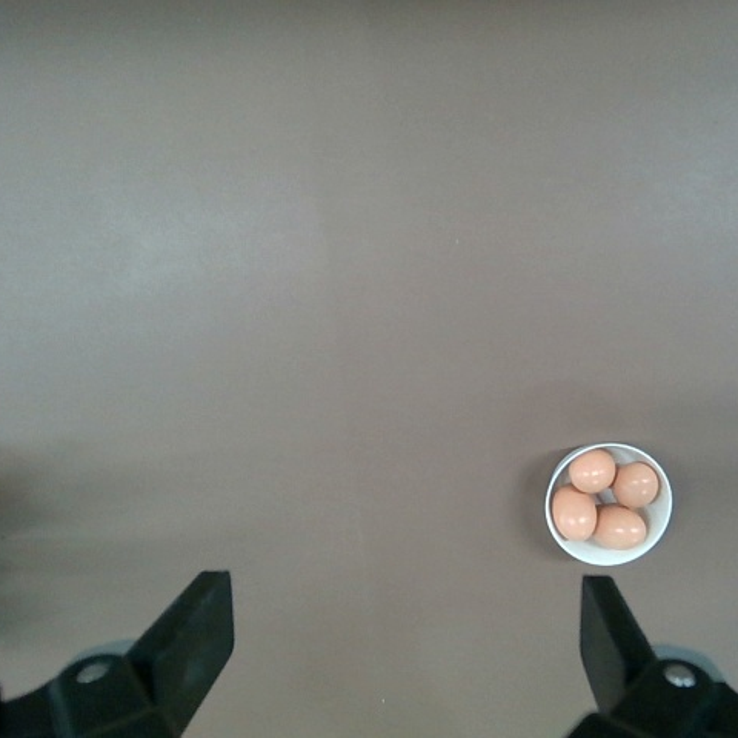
The approach-axis offset between the TCP and the bowl at x=657, y=514 is 376 millimetres.
The forward distance from the fingertips along the tool axis to the egg at x=575, y=511 is 369 millimetres.
Laterally, the egg at x=575, y=511 lies away from the gripper tips by 128 millimetres right.
